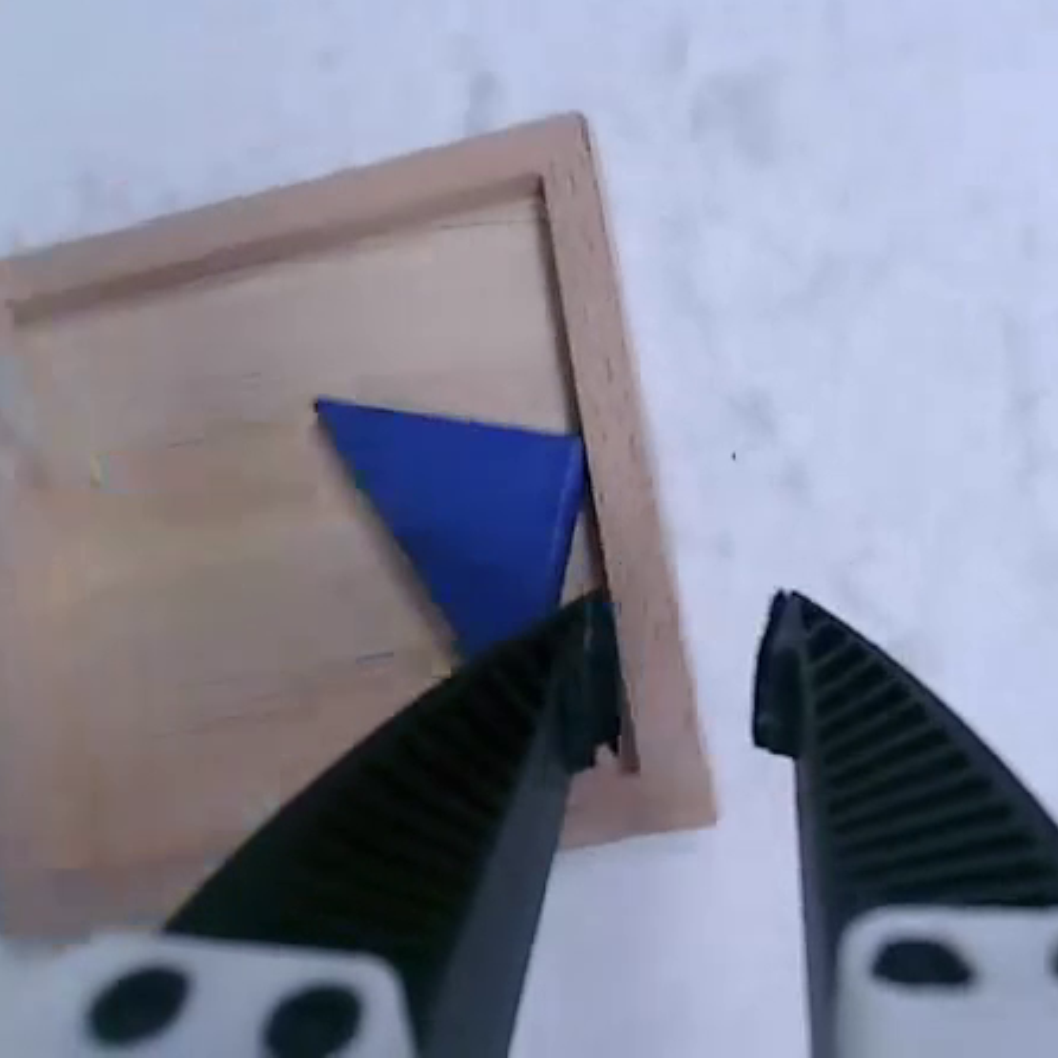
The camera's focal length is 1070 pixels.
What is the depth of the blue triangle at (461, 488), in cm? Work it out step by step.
Actual span: about 3.3 cm
Opposite edges: (390, 533), (555, 431)
Span in the image = sqrt((555 - 390)^2 + (533 - 431)^2) = 194 px
Depth = focal length * actual span / span in the image = 1070 * 3.3 / 194 = 18.2 cm
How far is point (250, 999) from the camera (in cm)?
7.2
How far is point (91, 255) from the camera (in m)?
0.196
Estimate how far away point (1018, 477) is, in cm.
17.4
